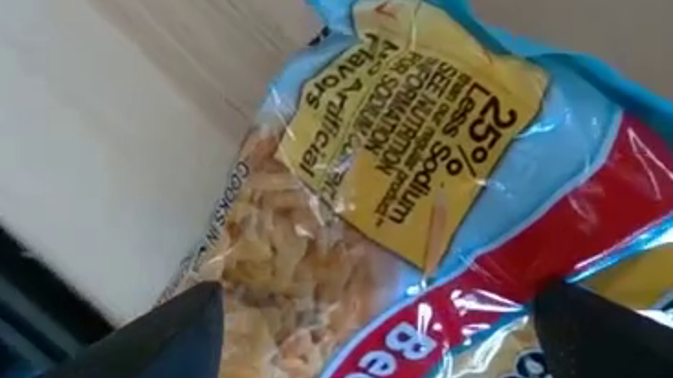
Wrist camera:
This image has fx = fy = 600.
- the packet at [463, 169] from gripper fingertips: 0.030 metres
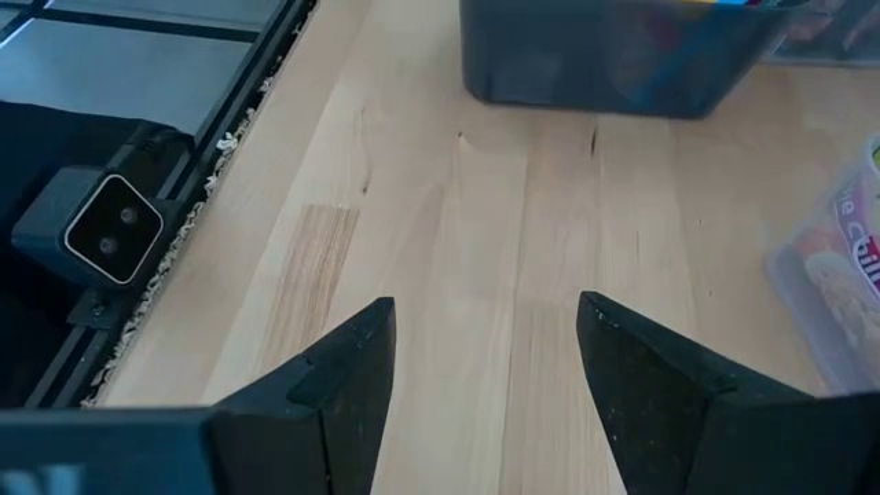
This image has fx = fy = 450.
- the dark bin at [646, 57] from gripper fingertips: 0.231 metres
